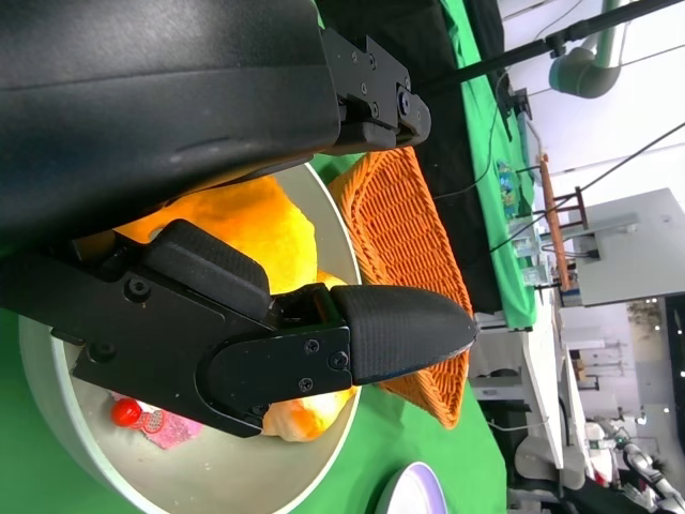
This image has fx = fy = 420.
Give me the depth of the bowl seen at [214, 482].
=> 21.7 centimetres.
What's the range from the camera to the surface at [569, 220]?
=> 129.3 centimetres.
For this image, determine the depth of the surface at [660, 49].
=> 154.3 centimetres.
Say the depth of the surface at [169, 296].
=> 7.1 centimetres.
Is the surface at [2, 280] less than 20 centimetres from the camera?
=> Yes.
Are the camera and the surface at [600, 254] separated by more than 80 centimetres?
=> Yes.
